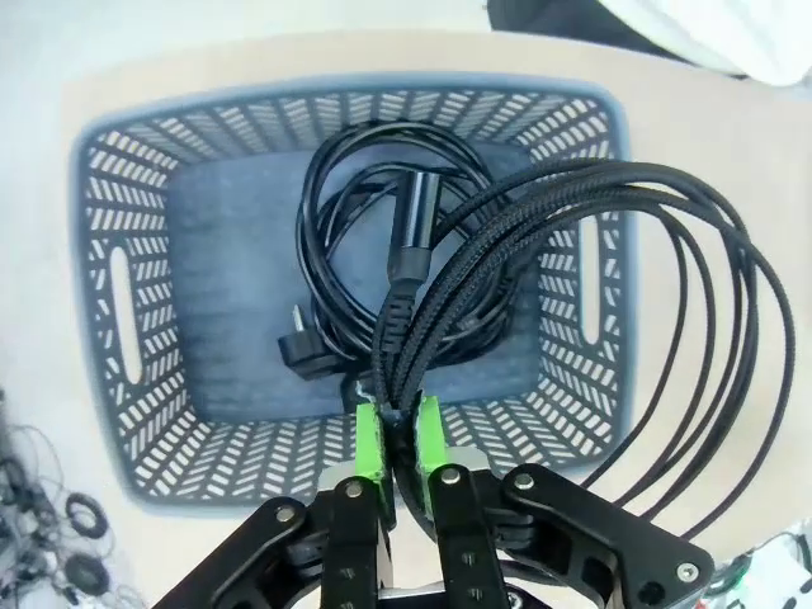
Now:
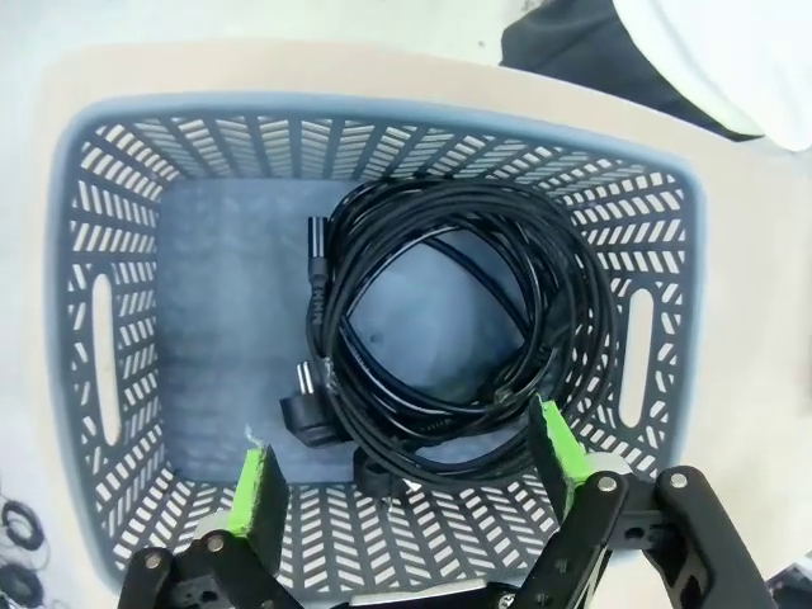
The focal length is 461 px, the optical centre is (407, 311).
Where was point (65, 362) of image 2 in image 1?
[90, 314]
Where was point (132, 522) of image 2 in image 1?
[154, 450]
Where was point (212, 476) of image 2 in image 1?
[230, 415]
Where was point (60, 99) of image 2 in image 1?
[74, 117]
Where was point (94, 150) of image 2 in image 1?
[99, 153]
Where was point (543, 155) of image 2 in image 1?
[461, 100]
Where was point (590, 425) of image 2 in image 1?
[562, 347]
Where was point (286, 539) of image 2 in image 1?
[283, 458]
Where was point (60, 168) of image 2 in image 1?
[74, 168]
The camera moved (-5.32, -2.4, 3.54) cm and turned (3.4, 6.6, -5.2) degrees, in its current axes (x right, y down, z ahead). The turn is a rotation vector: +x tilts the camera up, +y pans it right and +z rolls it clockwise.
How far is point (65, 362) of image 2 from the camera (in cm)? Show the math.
Match in image 1: (90, 314)
Lens distortion: too large to triangulate
Depth ≈ 14.8 cm
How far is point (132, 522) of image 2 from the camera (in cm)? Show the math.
Match in image 1: (154, 450)
Lens distortion: too large to triangulate
Depth ≈ 19.2 cm
